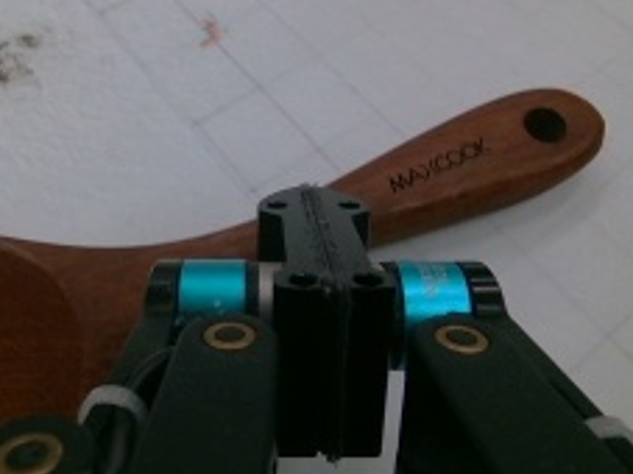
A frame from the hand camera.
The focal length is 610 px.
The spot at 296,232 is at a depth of 3.5 inches.
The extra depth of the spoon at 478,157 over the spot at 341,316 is 2.5 inches.
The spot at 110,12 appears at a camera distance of 6.4 inches.
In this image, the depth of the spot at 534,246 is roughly 5.6 inches.
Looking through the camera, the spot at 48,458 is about 2.1 inches away.
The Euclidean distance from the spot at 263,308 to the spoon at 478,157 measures 3.1 inches.
